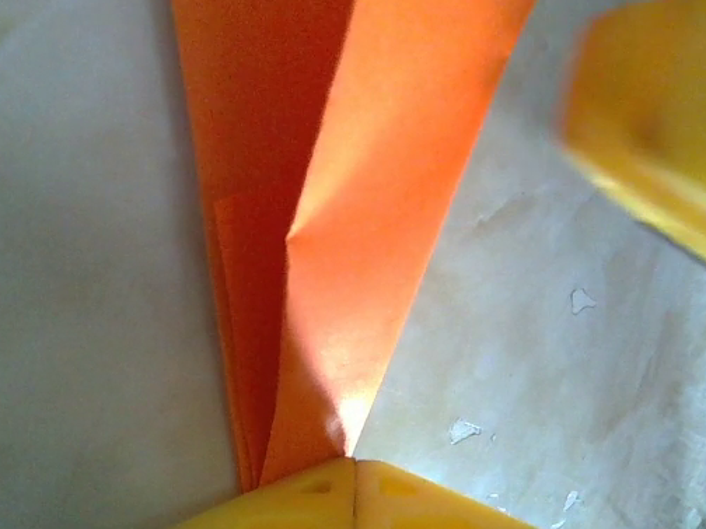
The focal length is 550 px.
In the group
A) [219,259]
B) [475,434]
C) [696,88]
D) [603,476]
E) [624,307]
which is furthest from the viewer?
[603,476]

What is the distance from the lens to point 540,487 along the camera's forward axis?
0.154 meters

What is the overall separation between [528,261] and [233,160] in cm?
7.9

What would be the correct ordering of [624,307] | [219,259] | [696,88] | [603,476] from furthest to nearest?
[603,476]
[624,307]
[219,259]
[696,88]

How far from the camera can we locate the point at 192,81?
6.0 cm

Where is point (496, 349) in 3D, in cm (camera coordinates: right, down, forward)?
(3.2, 1.9, 12.1)

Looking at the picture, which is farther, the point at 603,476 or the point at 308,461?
the point at 603,476

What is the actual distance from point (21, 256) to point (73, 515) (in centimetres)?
3.1

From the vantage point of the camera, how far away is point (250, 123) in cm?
6.4

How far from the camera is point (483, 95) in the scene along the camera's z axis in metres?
0.084

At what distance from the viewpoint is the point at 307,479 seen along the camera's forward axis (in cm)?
8.0

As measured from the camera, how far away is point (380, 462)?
87 millimetres

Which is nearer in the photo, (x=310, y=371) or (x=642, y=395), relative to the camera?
(x=310, y=371)

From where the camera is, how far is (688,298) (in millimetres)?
213

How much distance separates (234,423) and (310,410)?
0.011m

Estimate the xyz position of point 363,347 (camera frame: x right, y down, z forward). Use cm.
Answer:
(0.2, 1.3, 8.4)

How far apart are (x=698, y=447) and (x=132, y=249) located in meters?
0.320

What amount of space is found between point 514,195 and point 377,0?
0.188 feet

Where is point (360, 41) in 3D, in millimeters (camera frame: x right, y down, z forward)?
(1, -27, 67)

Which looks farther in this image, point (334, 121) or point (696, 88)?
point (334, 121)

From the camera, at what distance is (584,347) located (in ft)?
0.505

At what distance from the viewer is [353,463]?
8.6 centimetres

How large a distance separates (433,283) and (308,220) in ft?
0.123
